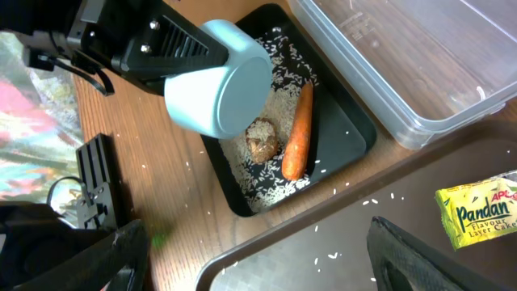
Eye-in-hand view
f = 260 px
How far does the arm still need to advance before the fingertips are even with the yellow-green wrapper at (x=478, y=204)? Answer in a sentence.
Along the tool axis, the yellow-green wrapper at (x=478, y=204) sits beyond the tool tip by 12.8 centimetres.
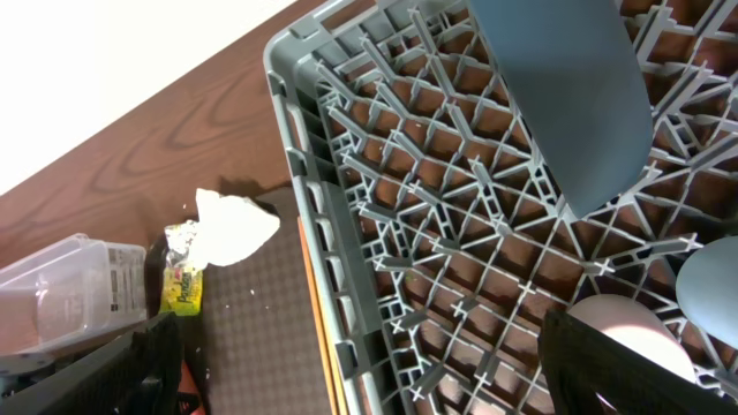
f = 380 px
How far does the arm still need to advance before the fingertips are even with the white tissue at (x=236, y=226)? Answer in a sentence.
Along the tool axis, the white tissue at (x=236, y=226) sits beyond the tool tip by 34.8 centimetres.
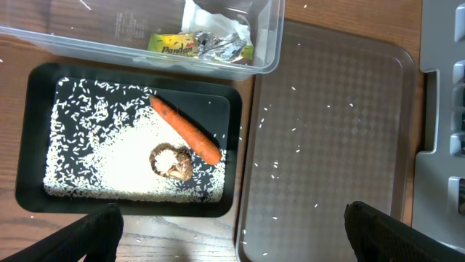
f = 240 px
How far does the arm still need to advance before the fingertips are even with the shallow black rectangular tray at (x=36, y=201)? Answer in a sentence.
Along the tool axis, the shallow black rectangular tray at (x=36, y=201) sits beyond the tool tip by 17.0 centimetres.
